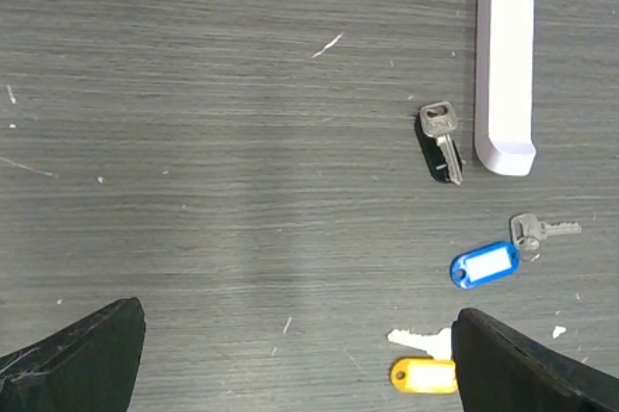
Q: Which half of the photo could be discarded by mistake without losing the blue-tagged key near 479,266, right or left?
A: Left
Q: If the robot collected items in top-down order as shown in the photo, which of the bare silver key near 439,119 or the blue-tagged key near 479,266 would be collected later?
A: The blue-tagged key
Q: Say the bare silver key near 439,119 is blown leftward. Does it drift toward the edge or the middle of the image?
A: The middle
Q: Suppose the bare silver key near 439,119 gets nudged to the right in the picture; would it end up more centred?
A: No
Q: If the blue-tagged key near 479,266 swapped spots with whatever lies at the centre of the frame, would the centre item head right or left?
A: Right
